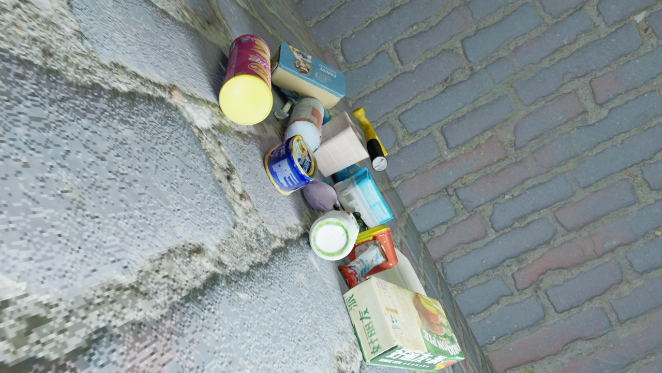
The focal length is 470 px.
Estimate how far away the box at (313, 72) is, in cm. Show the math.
Edge pixels: (271, 59), (344, 96)
Real size parallel to the image plane ≈ 18.2 cm
Size in the image = √((344 - 271)² + (96 - 59)²) = 82 px
Depth = focal length · real size / size in the image = 470 · 18.2 / 82 = 104.3 cm
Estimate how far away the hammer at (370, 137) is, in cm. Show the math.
Edge pixels: (360, 107), (383, 170)
Real size parallel to the image plane ≈ 14.8 cm
Size in the image = √((383 - 360)² + (170 - 107)²) = 67 px
Depth = focal length · real size / size in the image = 470 · 14.8 / 67 = 103.8 cm
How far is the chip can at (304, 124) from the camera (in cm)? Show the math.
Edge pixels: (305, 97), (314, 152)
Real size parallel to the image plane ≈ 11.2 cm
Size in the image = √((314 - 305)² + (152 - 97)²) = 56 px
Depth = focal length · real size / size in the image = 470 · 11.2 / 56 = 94.0 cm
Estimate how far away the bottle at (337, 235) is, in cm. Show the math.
Edge pixels: (308, 232), (359, 232)
Real size parallel to the image plane ≈ 8.3 cm
Size in the image = 359 - 308 = 51 px
Depth = focal length · real size / size in the image = 470 · 8.3 / 51 = 76.5 cm
